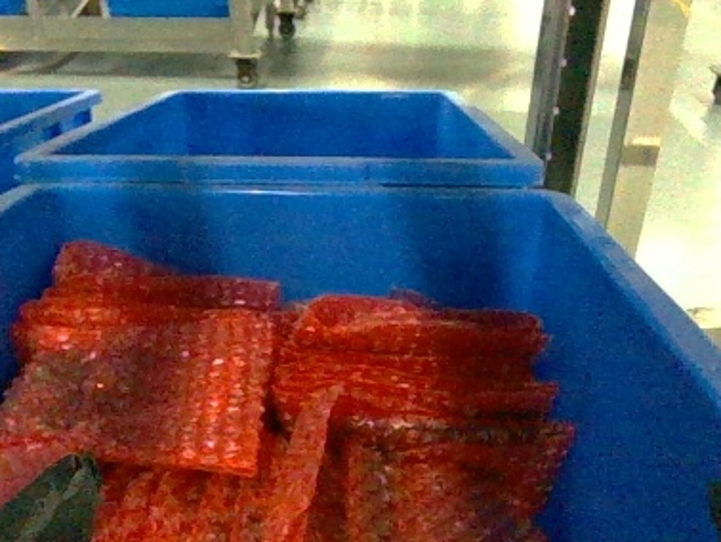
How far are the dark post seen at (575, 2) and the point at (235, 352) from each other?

I'd say 50 cm.

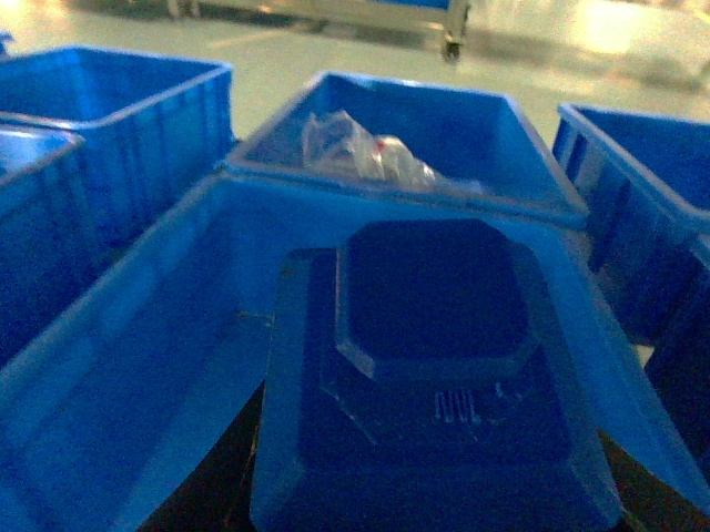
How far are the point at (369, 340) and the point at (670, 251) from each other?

I'd say 48 cm.

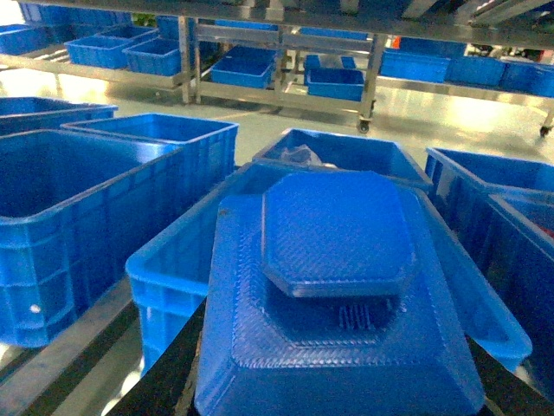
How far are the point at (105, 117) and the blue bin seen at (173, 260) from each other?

I'd say 98 cm.

